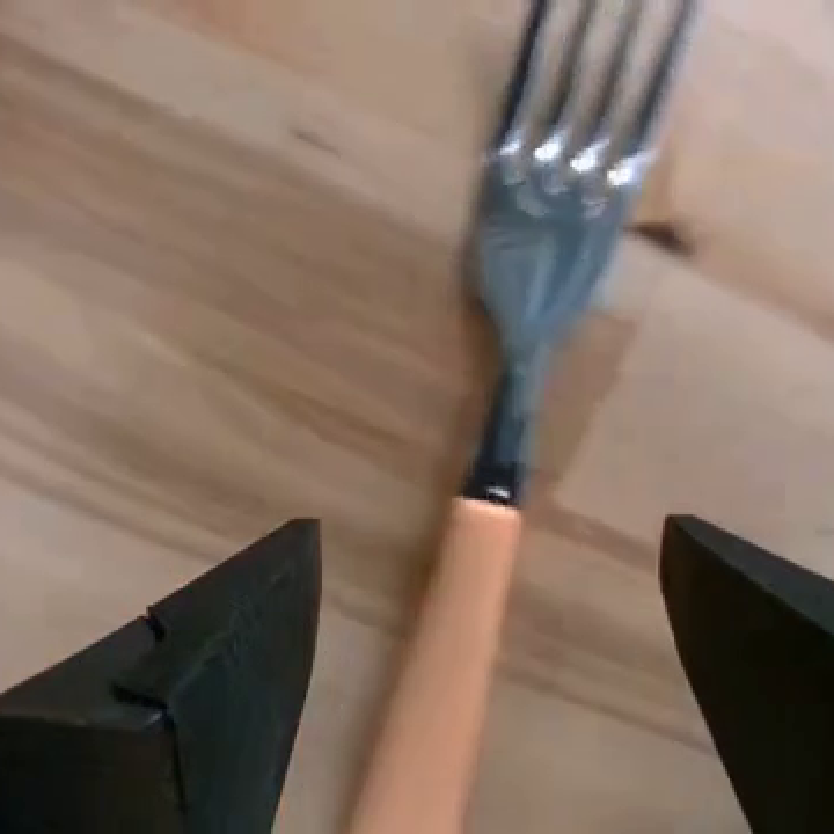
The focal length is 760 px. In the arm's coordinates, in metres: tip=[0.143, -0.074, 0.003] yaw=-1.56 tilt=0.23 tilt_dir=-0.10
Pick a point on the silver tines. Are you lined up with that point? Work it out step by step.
Silver tines: at (566, 140)
Going straight down, the gripper lands at: (496, 533)
Error right in the image ≈ 0.011 m
Error up in the image ≈ 0.060 m
Image right, in the arm's axes = (cos(yaw), sin(yaw)) = (cos(-1.56), sin(-1.56)) = (0.011, -1.000)
Image up, in the arm's axes = (-sin(yaw), cos(yaw)) = (1.000, 0.011)
Move = error right · image right + error up · image up = 0.011 · (0.011, -1.000) + 0.060 · (1.000, 0.011) = (0.060, -0.010) m
Goal = tip + move = (0.143, -0.074) + (0.060, -0.010) = (0.203, -0.084) m
Distance to move = √(0.060² + (-0.010)²) = 0.061 m
Lined up (within 0.02 m)? 0.061 ≥ 0.02, so no
